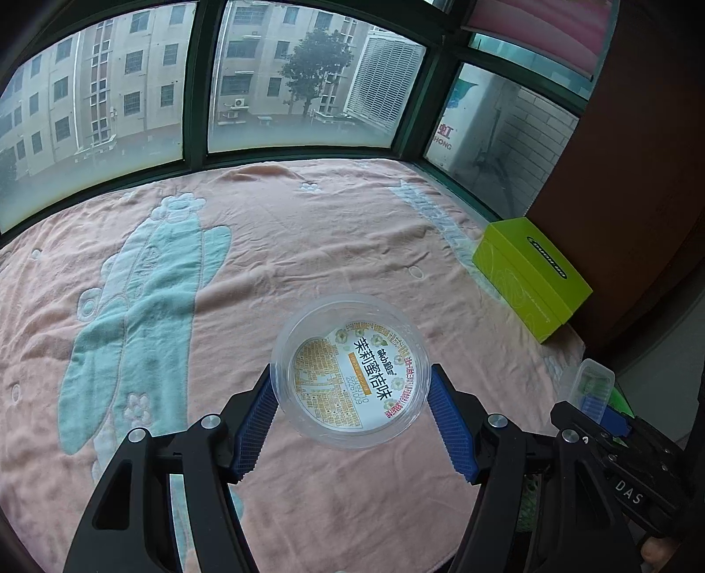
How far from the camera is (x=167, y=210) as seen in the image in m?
0.365

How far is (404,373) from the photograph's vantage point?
11.6 centimetres

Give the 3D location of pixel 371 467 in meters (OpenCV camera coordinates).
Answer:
(0.018, 0.150, 0.209)

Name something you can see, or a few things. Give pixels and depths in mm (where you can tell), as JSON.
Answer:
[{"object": "round clear plastic cup", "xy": [350, 370]}, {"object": "blanket", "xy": [309, 247], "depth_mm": 381}]

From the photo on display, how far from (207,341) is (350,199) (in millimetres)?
375

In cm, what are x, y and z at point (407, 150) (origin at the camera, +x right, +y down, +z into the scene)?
(17.7, -47.2, 74.8)

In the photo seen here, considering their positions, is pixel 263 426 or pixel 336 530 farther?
pixel 336 530

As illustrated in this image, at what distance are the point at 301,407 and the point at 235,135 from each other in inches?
24.46

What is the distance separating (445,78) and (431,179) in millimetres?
338

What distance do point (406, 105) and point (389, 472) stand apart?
34.55 inches

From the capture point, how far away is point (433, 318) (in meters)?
0.348

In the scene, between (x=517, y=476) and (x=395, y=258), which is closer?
(x=517, y=476)

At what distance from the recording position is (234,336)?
26.3 centimetres

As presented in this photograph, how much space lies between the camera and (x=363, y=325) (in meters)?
0.128

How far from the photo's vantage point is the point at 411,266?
41.1 centimetres

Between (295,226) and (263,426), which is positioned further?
(295,226)

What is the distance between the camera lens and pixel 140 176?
399 mm

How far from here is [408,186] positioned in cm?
62.5
